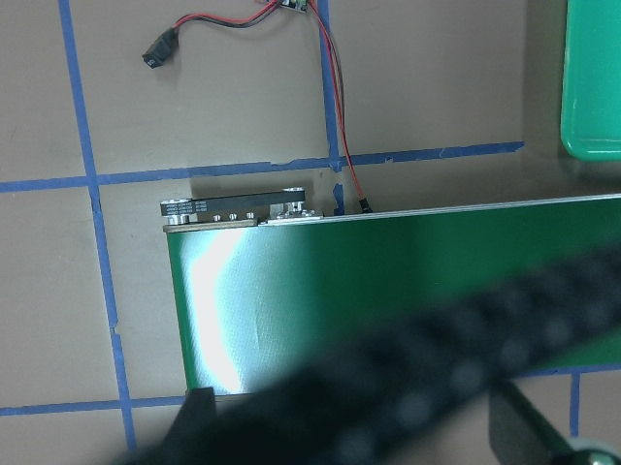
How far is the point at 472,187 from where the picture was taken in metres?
0.445

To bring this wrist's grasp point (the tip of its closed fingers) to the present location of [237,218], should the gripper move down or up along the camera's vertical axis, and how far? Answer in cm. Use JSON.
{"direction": "up", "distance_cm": 7.1}

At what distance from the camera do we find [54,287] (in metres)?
0.459

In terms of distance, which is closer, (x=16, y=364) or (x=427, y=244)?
(x=427, y=244)

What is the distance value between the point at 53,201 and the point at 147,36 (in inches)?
7.29

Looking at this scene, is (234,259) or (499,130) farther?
(499,130)

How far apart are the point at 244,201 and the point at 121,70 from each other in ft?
0.585

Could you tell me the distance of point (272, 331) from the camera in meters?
0.394

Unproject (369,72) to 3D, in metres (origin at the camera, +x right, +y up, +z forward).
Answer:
(0.053, 0.154, 0.427)

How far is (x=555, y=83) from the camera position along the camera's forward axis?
1.409ft

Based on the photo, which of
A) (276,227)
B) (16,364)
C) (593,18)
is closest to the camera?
(276,227)

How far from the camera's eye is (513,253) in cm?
38.5

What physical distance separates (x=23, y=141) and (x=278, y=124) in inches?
9.79

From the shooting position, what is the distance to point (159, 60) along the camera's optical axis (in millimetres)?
409

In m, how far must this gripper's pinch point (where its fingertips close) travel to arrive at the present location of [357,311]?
0.234

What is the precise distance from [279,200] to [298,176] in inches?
2.05

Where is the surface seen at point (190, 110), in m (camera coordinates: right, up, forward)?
(-0.117, 0.119, 0.432)

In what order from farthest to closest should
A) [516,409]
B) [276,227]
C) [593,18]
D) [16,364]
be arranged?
[16,364], [593,18], [276,227], [516,409]

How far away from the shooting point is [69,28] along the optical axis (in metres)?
0.419

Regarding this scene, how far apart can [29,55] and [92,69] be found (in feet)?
0.198

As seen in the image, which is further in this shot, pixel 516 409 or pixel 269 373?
pixel 269 373

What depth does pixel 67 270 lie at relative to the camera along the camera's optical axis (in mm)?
456

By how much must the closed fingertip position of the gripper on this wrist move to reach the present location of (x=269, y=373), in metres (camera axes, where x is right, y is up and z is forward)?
(-0.051, -0.066, 0.240)

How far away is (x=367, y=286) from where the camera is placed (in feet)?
1.275

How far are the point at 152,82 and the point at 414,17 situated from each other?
0.834 ft

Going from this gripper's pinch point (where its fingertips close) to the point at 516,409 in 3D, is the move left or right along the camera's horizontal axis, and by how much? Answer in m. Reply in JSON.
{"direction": "right", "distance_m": 0.044}

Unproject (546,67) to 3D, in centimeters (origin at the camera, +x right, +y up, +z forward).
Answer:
(22.2, 15.9, 42.7)
